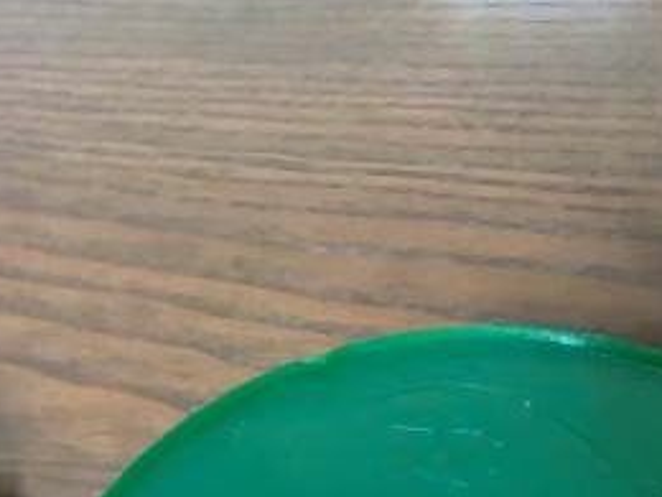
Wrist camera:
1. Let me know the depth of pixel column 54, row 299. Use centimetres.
24.1
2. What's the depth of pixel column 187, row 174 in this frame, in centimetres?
25.6
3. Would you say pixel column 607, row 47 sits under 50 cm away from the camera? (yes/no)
yes
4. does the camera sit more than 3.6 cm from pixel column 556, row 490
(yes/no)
yes
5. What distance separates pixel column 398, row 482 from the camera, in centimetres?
6.3
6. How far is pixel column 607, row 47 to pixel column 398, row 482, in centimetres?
21.2
